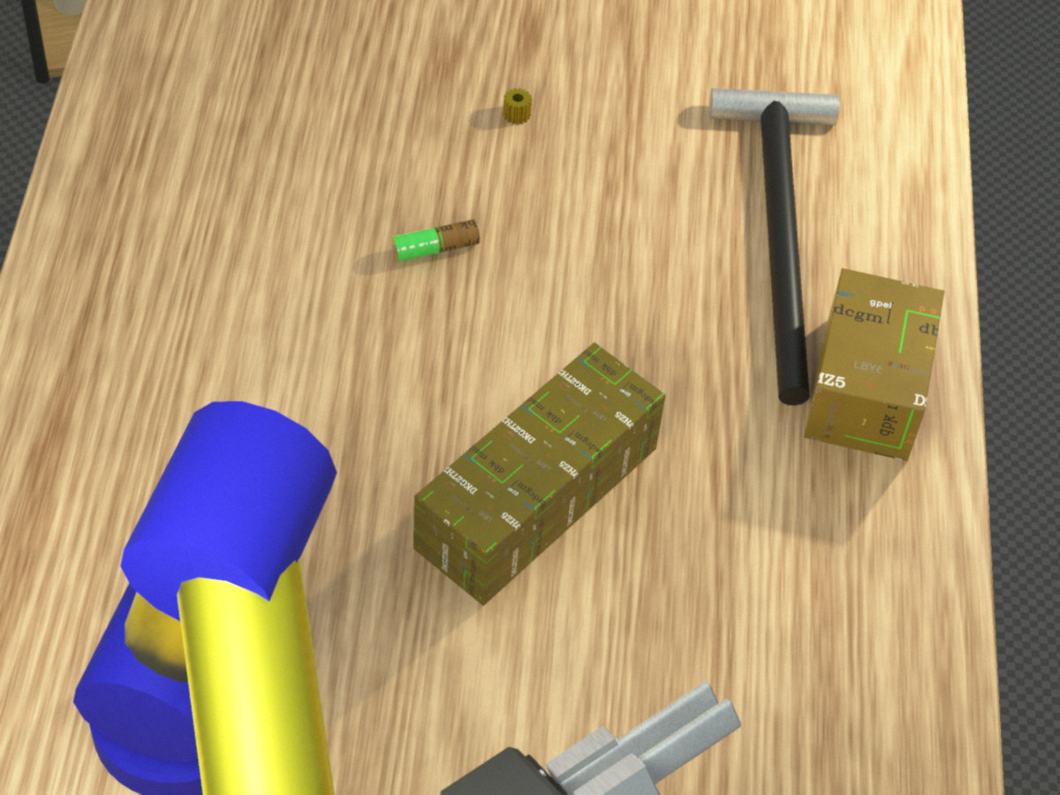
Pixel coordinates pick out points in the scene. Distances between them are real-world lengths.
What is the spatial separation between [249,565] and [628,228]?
676 millimetres

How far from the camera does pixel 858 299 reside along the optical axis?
163.1 cm

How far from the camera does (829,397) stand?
62.35 inches

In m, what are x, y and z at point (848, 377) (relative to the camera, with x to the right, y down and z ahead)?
(0.241, -0.015, 1.585)

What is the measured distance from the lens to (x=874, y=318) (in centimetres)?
162.1

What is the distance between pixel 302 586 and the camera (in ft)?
3.965

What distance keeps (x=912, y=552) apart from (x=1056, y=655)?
112.5cm

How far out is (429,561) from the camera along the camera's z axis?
5.062ft

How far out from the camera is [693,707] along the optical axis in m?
1.215

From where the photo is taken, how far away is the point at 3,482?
1566 millimetres

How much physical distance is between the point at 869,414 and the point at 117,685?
60.6cm

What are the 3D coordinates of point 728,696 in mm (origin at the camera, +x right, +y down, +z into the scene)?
(141, 213, 1491)

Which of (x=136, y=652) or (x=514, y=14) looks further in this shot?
(x=514, y=14)

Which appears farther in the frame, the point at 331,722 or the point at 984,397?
the point at 984,397

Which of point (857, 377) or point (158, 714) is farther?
point (857, 377)

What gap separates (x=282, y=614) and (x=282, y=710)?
0.055 m

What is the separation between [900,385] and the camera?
158.3 cm
